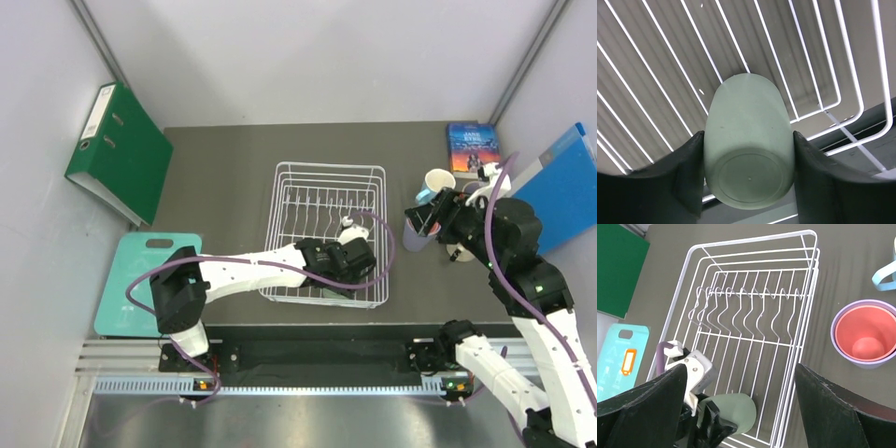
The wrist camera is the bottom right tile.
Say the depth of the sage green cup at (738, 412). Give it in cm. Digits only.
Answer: 38.8
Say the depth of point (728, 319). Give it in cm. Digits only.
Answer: 55.0
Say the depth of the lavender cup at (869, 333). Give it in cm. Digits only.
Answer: 36.4
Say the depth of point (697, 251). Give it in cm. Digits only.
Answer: 68.9
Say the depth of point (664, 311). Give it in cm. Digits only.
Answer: 68.5
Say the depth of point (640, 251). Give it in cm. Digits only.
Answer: 82.2
